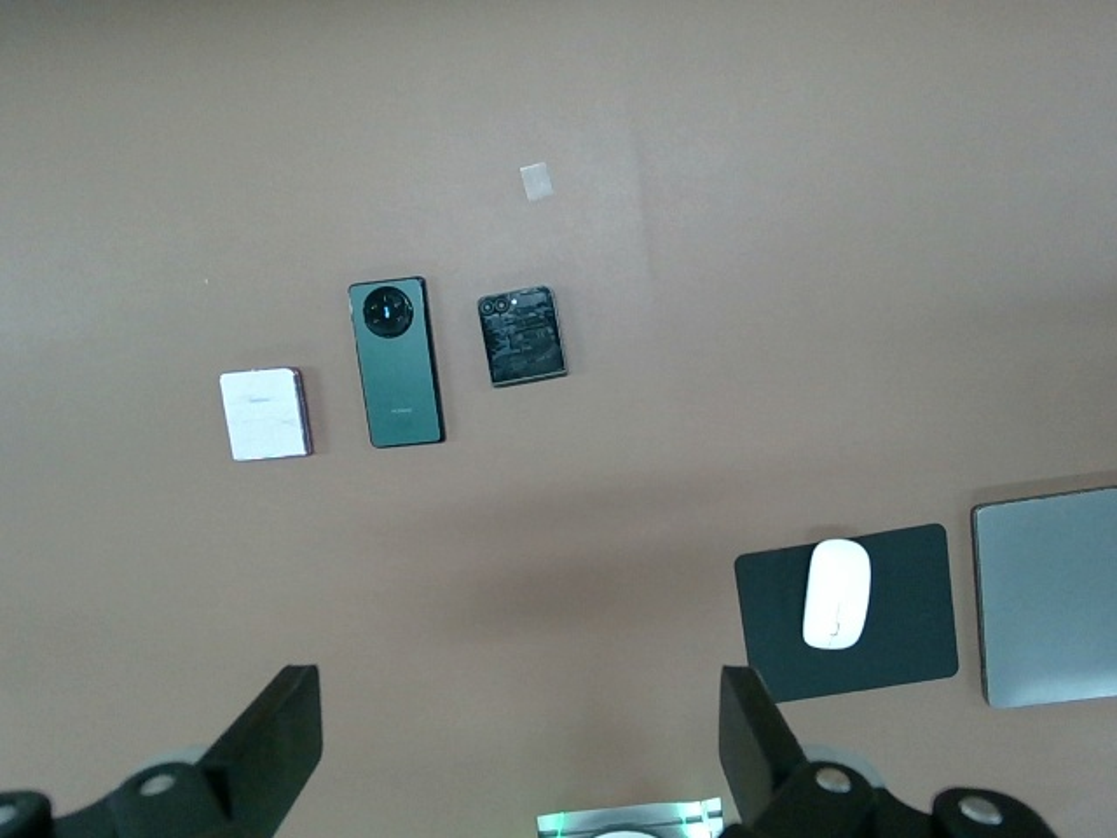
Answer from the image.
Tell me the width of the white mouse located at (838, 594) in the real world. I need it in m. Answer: My estimate is 0.057 m.
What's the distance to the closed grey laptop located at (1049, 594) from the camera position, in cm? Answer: It's roughly 65.1 cm from the lens.
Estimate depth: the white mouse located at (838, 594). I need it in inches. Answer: The white mouse located at (838, 594) sits about 25.4 in away.
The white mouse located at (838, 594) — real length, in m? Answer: around 0.112 m
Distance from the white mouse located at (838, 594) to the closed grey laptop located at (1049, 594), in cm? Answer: That's roughly 20.8 cm.
